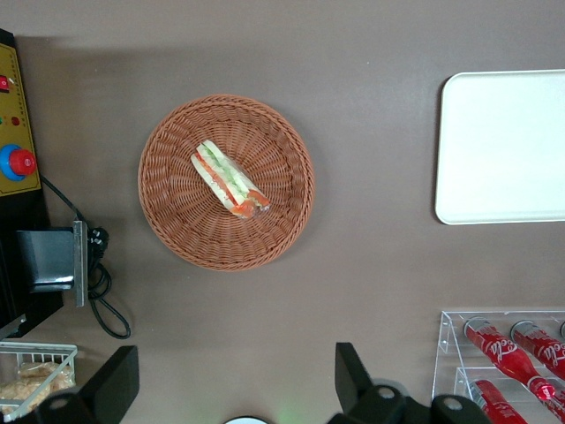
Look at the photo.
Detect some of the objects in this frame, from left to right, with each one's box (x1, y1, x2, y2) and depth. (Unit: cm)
1. white wire basket: [0, 342, 78, 422], 67.6 cm
2. black and yellow machine: [0, 29, 63, 339], 56.1 cm
3. plastic-wrapped bread: [0, 362, 75, 414], 64.5 cm
4. round wicker basket: [138, 95, 314, 271], 60.4 cm
5. wrapped sandwich: [191, 140, 270, 219], 50.1 cm
6. clear acrylic bottle rack: [432, 311, 565, 424], 68.3 cm
7. white rectangular tray: [435, 70, 565, 224], 60.8 cm
8. red cola bottle: [463, 317, 554, 400], 56.2 cm
9. red cola bottle: [470, 380, 528, 424], 55.5 cm
10. red cola bottle: [510, 321, 565, 379], 57.6 cm

